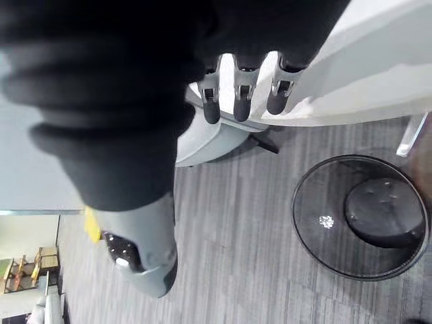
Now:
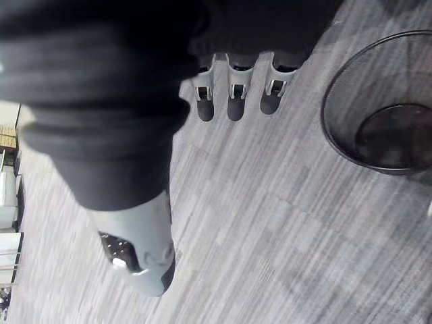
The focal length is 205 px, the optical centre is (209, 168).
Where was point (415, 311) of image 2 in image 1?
out of view
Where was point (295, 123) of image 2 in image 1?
[287, 207]
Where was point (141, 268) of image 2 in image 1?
on the gripper
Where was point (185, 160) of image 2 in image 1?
[205, 257]
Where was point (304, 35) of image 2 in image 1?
on the gripper
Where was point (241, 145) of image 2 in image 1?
[249, 234]
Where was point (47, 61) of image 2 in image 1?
on the gripper
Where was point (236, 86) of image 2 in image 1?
on the gripper
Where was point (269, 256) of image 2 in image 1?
out of view
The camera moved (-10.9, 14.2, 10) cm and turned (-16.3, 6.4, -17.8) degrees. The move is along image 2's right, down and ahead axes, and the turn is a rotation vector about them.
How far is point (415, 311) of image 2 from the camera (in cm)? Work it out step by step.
Match in image 1: out of view, so can't triangulate
Estimated depth ≈ 42.4 cm
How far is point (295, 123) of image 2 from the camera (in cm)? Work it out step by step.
Match in image 1: (287, 207)
Lens distortion: small
Corrected for the turn = (287, 207) rotated by (16.3, -6.4, 17.8) degrees = (254, 166)
Disparity in y = 166 - 123 = 43 px
Pixels from centre = 166 - 168 = -2 px
Depth = (focal length * move down - pixels from centre * move ahead) / disparity = (205 * 14.2 - (-2) * 10) / 43 = (2911 - (-20)) / 43 = 2931 / 43 = 68.2 cm
